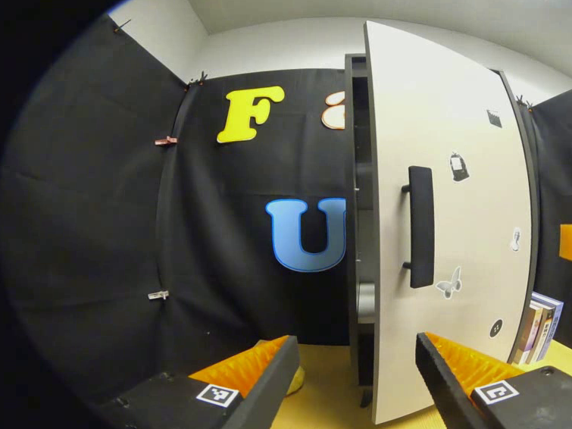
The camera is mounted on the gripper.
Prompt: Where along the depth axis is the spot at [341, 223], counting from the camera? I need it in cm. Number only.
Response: 81.9

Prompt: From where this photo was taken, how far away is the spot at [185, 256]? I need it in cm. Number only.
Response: 93.7

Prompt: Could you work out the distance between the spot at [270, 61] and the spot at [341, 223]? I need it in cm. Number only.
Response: 101.4

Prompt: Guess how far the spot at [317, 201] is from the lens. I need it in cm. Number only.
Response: 85.1

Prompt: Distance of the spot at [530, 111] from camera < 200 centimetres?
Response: Yes.

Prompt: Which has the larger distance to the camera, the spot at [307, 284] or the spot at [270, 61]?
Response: spot at [270, 61]

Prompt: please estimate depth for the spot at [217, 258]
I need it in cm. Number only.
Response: 91.7

